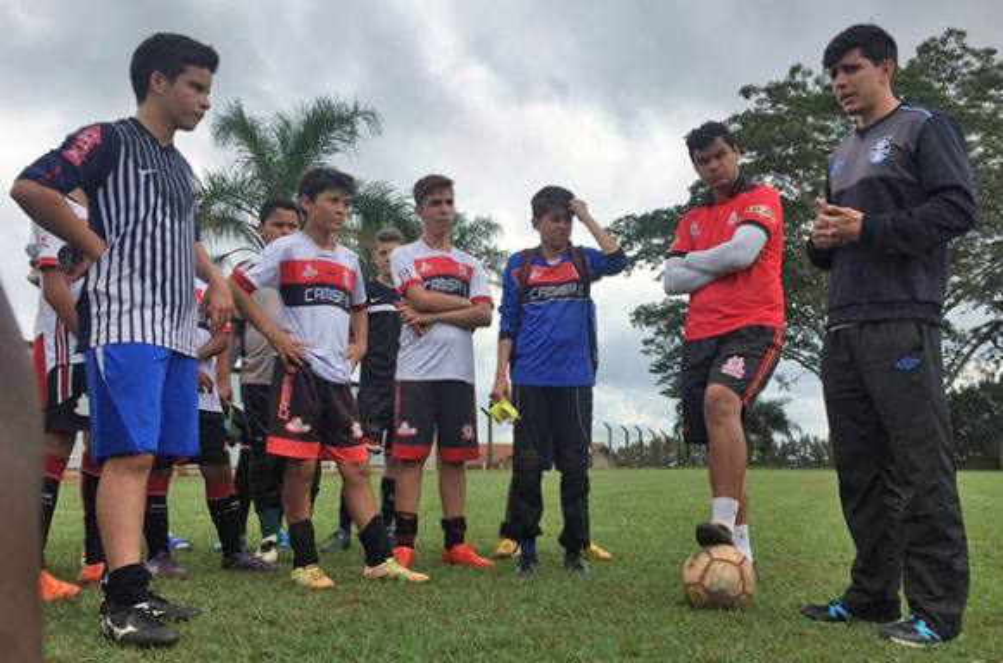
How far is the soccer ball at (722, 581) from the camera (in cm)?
387.1
